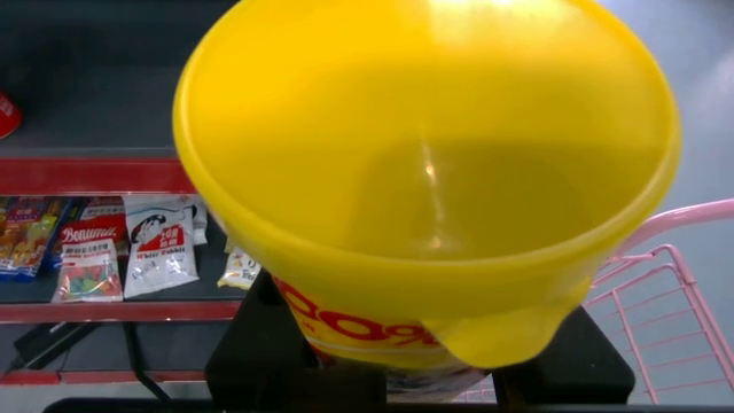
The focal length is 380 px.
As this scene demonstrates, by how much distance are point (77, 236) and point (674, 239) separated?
1807mm

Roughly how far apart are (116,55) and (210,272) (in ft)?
1.370

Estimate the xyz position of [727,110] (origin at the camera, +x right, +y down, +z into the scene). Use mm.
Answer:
(1719, -471, 1765)

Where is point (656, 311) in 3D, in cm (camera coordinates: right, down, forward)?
(94.9, 32.7, 121.0)

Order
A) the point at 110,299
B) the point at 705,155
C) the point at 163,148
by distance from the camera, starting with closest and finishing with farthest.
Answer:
the point at 163,148
the point at 110,299
the point at 705,155

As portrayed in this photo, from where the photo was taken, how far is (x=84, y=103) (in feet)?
1.293

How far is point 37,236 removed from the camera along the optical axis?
0.736 m

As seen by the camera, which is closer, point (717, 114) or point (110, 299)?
point (110, 299)

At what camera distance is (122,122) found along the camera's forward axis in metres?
0.377

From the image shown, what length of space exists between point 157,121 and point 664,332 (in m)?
1.484

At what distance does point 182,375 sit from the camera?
40.04 inches

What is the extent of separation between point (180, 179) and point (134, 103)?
11.2 cm

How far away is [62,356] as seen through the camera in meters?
1.026

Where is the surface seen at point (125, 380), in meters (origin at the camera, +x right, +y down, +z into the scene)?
(-0.642, 0.460, 1.019)

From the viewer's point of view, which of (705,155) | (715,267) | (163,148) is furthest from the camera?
(705,155)

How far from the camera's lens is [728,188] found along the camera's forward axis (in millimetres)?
1550

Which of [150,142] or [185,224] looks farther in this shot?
[185,224]

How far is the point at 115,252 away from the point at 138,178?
45.9cm

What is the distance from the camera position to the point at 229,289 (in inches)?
28.02

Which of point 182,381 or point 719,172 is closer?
point 182,381

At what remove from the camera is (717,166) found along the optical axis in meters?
1.605

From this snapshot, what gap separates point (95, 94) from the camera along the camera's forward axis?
1.322ft

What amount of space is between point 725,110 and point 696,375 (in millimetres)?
1356
